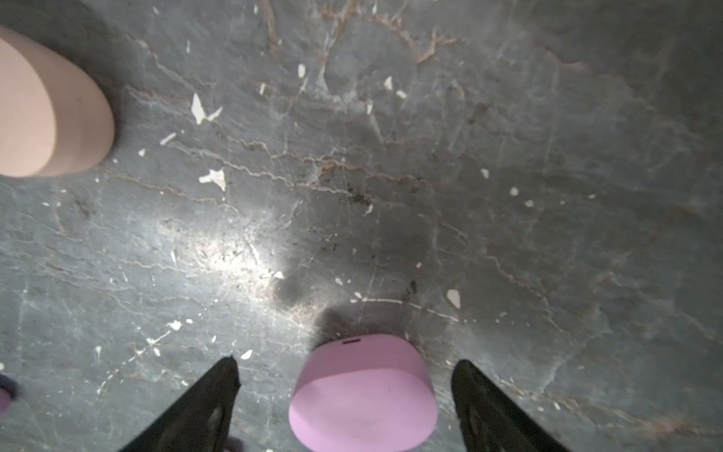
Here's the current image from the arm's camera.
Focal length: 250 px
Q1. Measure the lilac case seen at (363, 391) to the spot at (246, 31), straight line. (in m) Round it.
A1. Approx. 0.13 metres

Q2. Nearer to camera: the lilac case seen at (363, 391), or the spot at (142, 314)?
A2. The lilac case seen at (363, 391)

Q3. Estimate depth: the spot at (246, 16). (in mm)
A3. Approx. 88 millimetres

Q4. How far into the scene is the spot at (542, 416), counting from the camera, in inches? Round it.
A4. Approx. 5 inches

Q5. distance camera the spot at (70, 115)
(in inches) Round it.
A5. Approx. 3 inches

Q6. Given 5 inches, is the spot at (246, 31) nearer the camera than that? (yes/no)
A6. Yes

